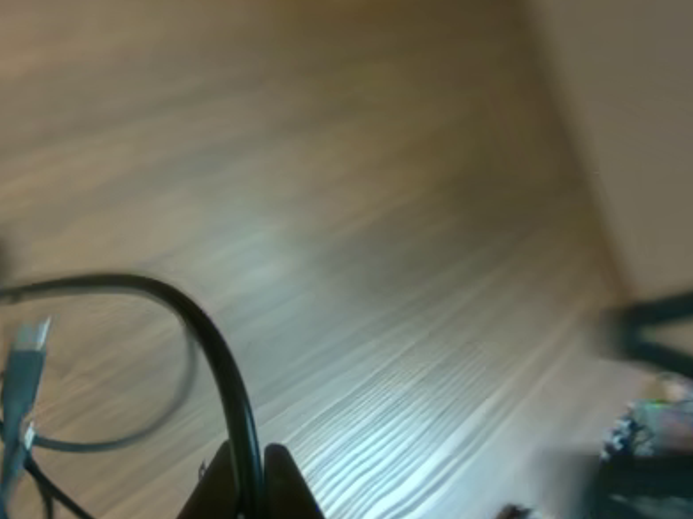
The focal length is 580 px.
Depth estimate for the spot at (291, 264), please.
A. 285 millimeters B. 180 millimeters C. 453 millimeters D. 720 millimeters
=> C. 453 millimeters
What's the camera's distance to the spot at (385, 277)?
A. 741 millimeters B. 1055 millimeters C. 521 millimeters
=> C. 521 millimeters
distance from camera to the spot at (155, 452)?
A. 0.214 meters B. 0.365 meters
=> B. 0.365 meters
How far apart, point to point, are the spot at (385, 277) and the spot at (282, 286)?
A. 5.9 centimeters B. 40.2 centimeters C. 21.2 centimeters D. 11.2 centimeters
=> D. 11.2 centimeters
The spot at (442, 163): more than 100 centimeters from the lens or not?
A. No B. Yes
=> A. No
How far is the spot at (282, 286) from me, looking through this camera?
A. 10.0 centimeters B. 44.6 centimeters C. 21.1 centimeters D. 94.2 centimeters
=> B. 44.6 centimeters
